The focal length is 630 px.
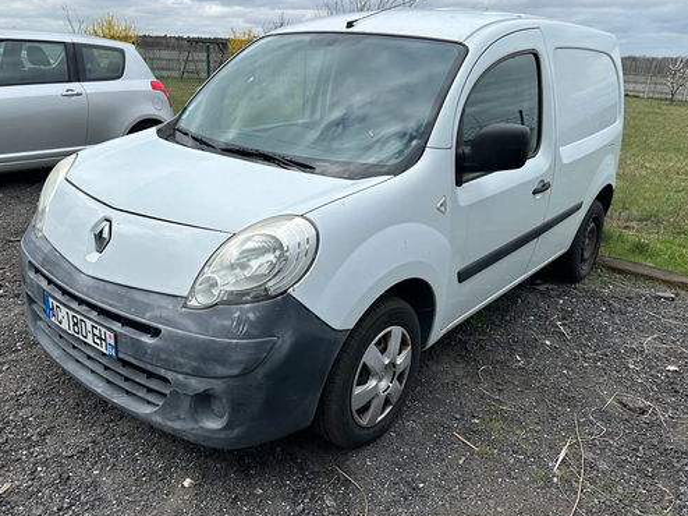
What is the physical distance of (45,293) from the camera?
8.49 ft

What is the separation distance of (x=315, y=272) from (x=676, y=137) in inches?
662

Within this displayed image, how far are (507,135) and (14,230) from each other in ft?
13.9

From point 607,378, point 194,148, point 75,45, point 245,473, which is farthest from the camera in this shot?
point 75,45

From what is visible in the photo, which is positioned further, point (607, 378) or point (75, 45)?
point (75, 45)

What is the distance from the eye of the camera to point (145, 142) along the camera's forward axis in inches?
126

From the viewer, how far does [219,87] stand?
3.55m

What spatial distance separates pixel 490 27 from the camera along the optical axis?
10.5 feet

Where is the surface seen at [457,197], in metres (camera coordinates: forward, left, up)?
(2.85, -0.51, 0.27)

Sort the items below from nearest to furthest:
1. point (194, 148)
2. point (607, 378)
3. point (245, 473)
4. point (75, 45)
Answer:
point (245, 473)
point (194, 148)
point (607, 378)
point (75, 45)

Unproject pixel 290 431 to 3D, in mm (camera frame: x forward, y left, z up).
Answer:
(2357, 200, -644)

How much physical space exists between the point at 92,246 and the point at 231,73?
5.21 ft

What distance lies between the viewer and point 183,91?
2082cm

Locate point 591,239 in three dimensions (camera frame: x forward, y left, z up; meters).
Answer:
(4.96, -1.92, 0.15)

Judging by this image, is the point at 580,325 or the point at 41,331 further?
the point at 580,325

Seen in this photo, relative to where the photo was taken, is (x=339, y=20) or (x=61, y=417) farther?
(x=339, y=20)

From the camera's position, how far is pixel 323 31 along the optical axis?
3.42 m

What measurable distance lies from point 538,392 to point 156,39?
105ft

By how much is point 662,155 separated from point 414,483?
11.9 meters

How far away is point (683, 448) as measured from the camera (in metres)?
2.99

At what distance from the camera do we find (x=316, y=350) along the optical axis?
7.34ft

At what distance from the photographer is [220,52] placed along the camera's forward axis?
2886 cm

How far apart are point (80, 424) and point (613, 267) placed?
427cm
